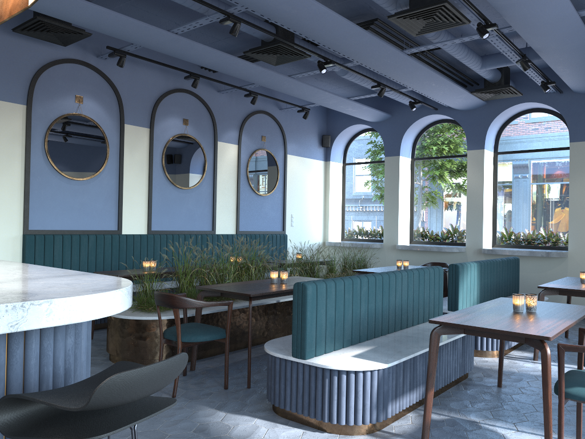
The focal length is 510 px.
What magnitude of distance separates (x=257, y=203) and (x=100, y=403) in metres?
7.90

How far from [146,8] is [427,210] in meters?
6.17

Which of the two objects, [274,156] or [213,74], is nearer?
[213,74]

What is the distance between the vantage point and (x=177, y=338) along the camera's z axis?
387 centimetres

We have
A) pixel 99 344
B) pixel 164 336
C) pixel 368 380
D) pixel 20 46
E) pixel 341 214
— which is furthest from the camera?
pixel 341 214

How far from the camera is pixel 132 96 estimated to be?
23.3ft

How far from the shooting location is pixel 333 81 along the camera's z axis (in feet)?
29.7

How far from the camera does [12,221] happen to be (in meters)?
5.91

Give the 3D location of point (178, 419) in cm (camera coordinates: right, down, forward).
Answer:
(-77, 135, 341)

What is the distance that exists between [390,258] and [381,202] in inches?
51.5

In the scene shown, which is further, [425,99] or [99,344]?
[425,99]

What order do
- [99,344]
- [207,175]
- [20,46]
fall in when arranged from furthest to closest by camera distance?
[207,175], [20,46], [99,344]

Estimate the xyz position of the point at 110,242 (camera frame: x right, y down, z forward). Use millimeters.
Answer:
(-2439, 310, 6792)

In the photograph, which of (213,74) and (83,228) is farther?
(213,74)

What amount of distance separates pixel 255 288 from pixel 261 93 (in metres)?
5.51

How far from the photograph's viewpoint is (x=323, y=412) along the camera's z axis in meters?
3.22

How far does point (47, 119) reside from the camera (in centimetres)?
621

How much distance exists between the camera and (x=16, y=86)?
19.5 feet

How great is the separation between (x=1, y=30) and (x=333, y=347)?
5250 millimetres

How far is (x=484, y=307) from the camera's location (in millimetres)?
3674

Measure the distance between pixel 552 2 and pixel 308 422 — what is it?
13.9 feet

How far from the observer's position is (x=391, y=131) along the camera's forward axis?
384 inches

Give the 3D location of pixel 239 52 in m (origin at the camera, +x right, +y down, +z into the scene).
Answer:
(-0.80, -2.51, 7.63)
